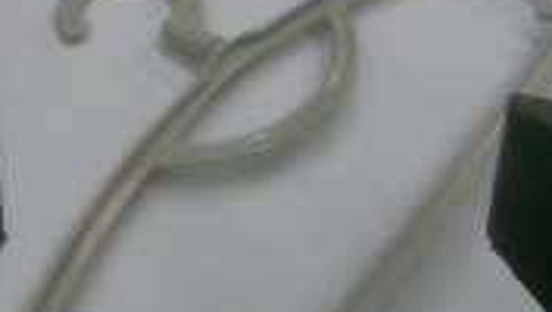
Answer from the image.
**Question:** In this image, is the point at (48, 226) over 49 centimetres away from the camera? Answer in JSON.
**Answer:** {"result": false}

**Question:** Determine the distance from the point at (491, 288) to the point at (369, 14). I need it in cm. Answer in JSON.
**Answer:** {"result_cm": 13.6}

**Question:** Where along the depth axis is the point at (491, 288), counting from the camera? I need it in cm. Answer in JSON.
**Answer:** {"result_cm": 23.4}

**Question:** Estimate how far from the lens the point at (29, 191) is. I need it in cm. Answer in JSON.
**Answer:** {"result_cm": 23.0}

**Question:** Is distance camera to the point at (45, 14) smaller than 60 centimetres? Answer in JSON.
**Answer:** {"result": true}

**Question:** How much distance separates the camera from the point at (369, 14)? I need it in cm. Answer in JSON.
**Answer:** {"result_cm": 31.4}

